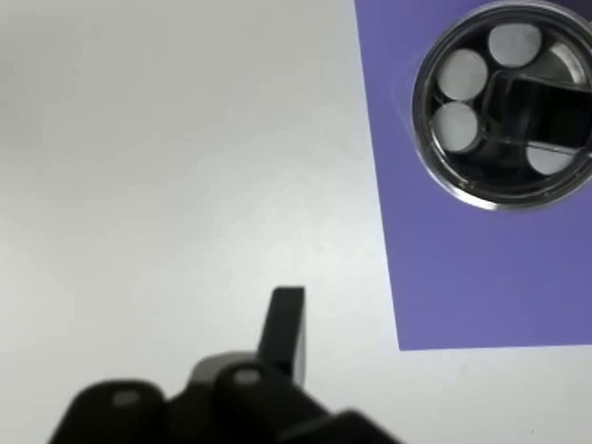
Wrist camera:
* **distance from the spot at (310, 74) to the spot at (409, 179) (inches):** 3.3
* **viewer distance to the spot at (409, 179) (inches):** 16.0
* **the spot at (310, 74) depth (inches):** 16.2
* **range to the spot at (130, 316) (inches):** 19.1
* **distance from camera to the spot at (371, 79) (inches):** 15.8
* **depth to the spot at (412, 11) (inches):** 15.2
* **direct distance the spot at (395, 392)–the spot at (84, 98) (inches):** 10.7
